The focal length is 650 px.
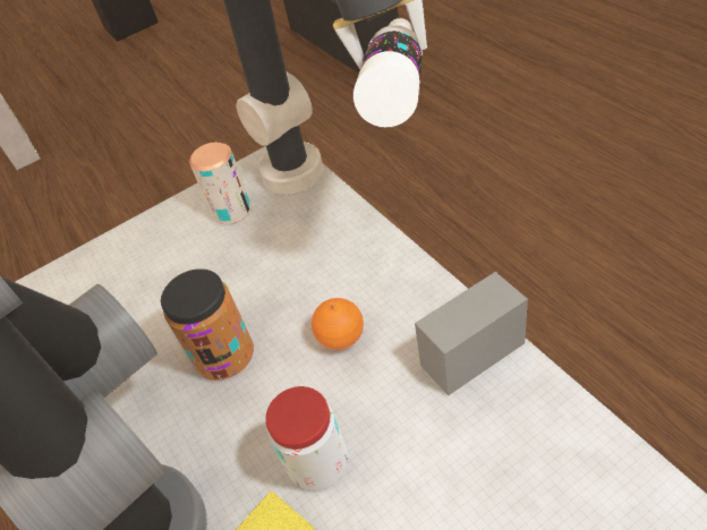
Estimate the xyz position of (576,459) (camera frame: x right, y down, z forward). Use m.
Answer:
(0.240, 0.210, 0.713)

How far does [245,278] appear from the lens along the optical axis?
0.966m

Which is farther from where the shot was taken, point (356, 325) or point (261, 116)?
point (261, 116)

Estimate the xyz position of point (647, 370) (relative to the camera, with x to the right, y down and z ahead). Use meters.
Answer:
(0.633, 0.228, 1.431)

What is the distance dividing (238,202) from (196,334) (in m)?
0.313

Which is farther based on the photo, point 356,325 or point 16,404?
point 356,325

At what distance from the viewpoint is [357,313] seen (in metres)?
0.828

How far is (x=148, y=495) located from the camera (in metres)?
0.650

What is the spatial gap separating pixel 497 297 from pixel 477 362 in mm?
83

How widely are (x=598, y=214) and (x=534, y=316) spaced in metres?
0.384

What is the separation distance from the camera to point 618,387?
141.4cm

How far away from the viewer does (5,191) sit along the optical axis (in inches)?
88.51

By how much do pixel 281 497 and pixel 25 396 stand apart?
319 mm

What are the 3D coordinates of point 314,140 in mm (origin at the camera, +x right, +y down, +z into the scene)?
(-131, -413, 2161)

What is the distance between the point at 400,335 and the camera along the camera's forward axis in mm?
855

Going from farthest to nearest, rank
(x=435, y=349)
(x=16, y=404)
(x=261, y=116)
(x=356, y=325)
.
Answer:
(x=261, y=116), (x=356, y=325), (x=435, y=349), (x=16, y=404)

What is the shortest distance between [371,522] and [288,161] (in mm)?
577

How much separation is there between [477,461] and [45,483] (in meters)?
0.440

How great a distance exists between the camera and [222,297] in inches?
30.38

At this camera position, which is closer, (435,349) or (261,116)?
(435,349)

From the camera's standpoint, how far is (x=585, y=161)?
6.214 ft

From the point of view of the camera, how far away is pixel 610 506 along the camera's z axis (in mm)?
676

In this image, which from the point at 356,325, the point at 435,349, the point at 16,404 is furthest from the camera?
the point at 356,325
